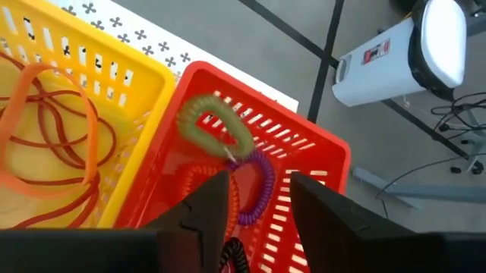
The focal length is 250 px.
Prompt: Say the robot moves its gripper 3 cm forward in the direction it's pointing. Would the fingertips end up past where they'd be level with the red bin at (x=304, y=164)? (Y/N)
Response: N

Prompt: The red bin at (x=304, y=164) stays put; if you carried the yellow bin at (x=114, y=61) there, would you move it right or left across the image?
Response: right

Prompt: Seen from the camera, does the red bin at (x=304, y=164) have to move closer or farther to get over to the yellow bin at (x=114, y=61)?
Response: closer

